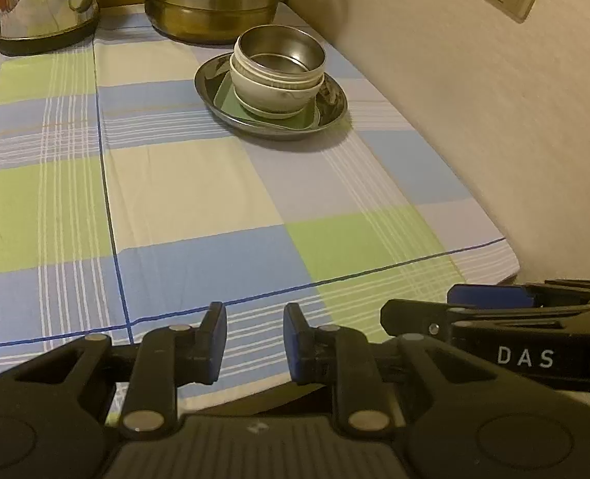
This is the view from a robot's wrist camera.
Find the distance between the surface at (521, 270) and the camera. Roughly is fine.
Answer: Roughly 47 cm.
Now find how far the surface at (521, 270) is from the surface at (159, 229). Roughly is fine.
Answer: Roughly 47 cm.
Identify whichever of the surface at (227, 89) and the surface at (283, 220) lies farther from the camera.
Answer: The surface at (227, 89).
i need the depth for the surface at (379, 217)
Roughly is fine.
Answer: Roughly 44 cm.
